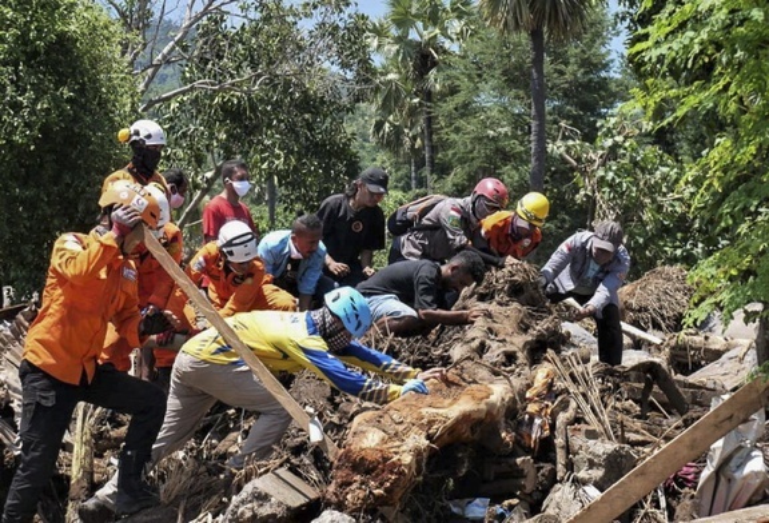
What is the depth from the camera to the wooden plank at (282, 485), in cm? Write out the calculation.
Edges: (252, 481), (320, 495)
True size across the line of sight: about 39.8 cm
Size in pixels = sqrt((320 - 252)^2 + (495 - 481)^2) = 69 px
Focal length: about 1060 px
Depth = focal length * true size / size in pixels = 1060 * 39.8 / 69 = 611.4 cm
